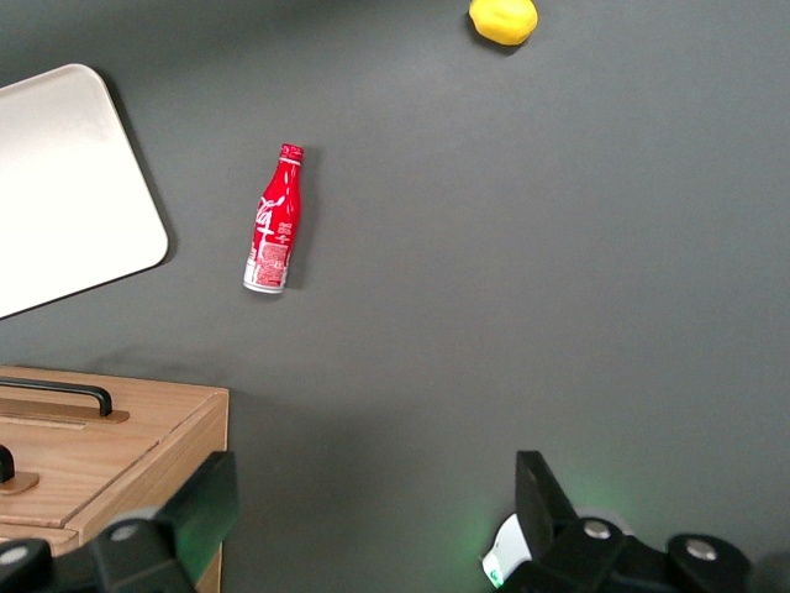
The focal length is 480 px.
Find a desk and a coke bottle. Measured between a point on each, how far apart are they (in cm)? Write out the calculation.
Desk: at (556, 271), depth ~ 64.3 cm
Coke bottle: at (273, 220), depth ~ 58.9 cm
Difference across the image ~ 37.3 cm
Depth difference = 64.3 - 58.9 = 5.4 cm
Distance = sqrt(difference across the image**2 + depth difference**2) = sqrt(37.3**2 + 5.4**2) = 37.7 cm
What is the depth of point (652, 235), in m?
0.636
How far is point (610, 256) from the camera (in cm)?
64.1
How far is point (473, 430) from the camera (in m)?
0.677
